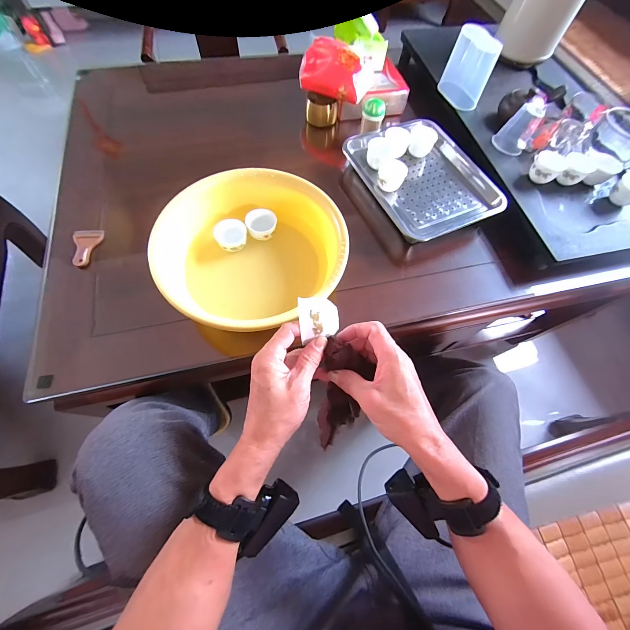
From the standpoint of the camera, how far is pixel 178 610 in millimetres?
242

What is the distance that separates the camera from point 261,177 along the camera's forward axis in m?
0.51

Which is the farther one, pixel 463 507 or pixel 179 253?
pixel 179 253

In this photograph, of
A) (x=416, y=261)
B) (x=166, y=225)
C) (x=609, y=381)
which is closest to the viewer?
(x=166, y=225)

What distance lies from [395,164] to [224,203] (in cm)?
33.1

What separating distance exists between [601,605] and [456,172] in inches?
30.60

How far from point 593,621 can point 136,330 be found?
0.71m

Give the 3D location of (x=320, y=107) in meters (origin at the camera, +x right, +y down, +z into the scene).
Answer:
(0.013, -0.492, 0.685)

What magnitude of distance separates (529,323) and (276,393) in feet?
3.21

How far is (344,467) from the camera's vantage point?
763 mm

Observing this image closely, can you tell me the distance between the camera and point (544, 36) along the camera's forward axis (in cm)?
73.8

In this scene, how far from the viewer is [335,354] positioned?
0.32m

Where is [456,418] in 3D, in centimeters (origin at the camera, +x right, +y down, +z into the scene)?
(24.0, 17.6, 49.1)

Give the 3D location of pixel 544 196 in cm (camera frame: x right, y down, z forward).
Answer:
(45.8, -23.6, 57.6)

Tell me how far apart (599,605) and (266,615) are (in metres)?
0.52

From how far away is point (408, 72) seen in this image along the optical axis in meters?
0.89

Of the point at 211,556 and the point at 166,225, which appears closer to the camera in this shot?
the point at 211,556

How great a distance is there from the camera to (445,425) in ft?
1.62

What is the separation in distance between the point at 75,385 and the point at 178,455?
0.28m

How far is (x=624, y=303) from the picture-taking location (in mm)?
1030

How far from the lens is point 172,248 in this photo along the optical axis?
1.523 feet

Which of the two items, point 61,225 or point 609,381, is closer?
point 61,225

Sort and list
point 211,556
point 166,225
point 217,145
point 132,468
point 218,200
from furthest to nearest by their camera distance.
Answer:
1. point 217,145
2. point 218,200
3. point 166,225
4. point 132,468
5. point 211,556
